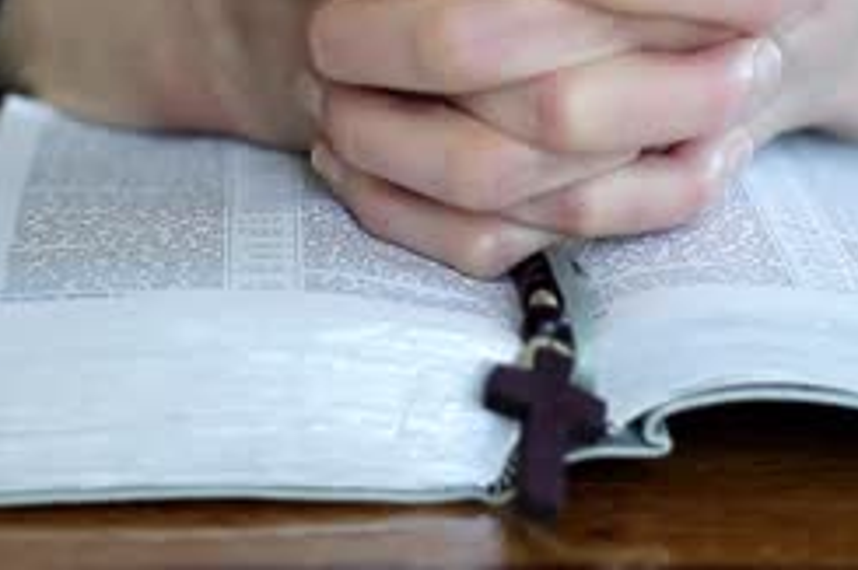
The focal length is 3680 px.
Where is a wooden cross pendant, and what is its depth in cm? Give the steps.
Location: (544, 424)
Endpoints: (541, 347), (551, 515)
Size in pixels = √((551 - 541)² + (515 - 347)²) = 168 px
Actual size ≈ 3.3 cm
Distance from the camera = focal length × actual size / size in pixels = 3680 × 3.3 / 168 = 72.3 cm
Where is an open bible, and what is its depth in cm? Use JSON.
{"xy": [397, 351], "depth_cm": 73.4}
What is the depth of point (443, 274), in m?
0.779
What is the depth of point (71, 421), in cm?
72.2
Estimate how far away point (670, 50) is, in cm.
77.6
